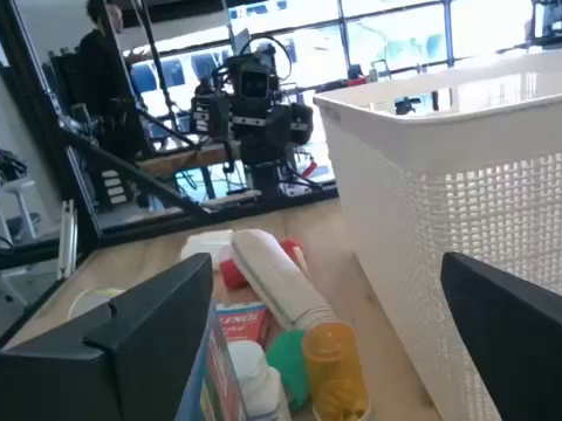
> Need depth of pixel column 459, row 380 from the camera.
207 millimetres
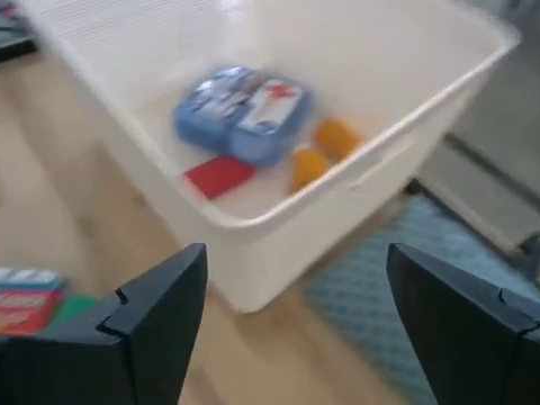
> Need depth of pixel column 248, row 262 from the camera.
228 millimetres
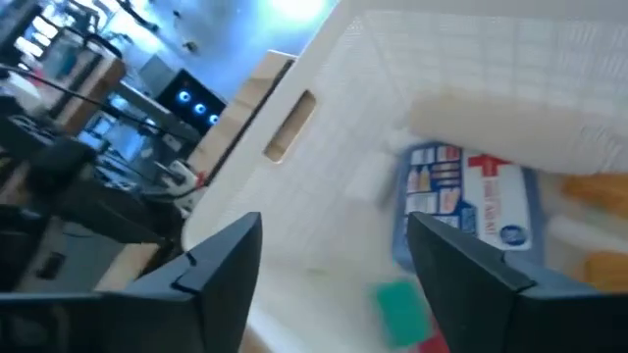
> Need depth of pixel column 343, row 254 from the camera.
427 millimetres
